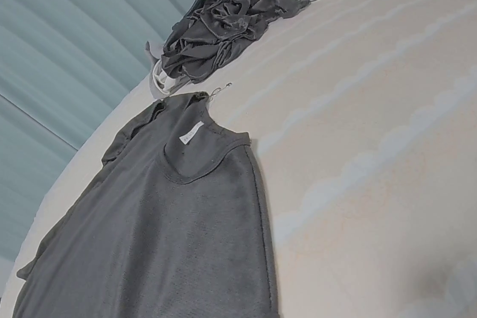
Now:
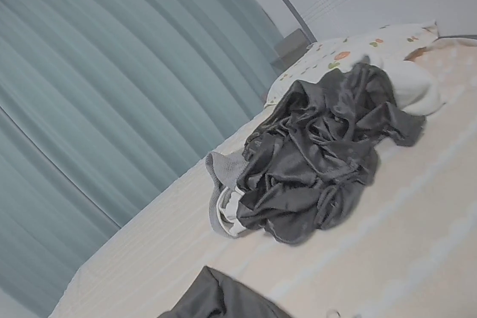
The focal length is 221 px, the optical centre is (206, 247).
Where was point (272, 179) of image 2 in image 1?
[185, 41]
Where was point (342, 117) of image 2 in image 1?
[238, 2]
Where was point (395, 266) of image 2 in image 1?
[253, 64]
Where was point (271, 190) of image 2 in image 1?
[185, 48]
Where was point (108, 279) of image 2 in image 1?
[72, 176]
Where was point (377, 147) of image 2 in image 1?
[271, 21]
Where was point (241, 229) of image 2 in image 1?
[170, 84]
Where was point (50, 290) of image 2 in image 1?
[18, 230]
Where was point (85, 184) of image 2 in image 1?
[39, 113]
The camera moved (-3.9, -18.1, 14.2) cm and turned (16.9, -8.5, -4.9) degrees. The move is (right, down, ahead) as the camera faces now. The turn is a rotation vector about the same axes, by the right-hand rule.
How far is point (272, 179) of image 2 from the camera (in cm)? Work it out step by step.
In image 1: (185, 41)
Lens distortion: too large to triangulate
Depth by eye ≈ 25.7 cm
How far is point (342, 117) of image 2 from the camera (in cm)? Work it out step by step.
In image 1: (238, 2)
Lens distortion: too large to triangulate
Depth by eye ≈ 24.8 cm
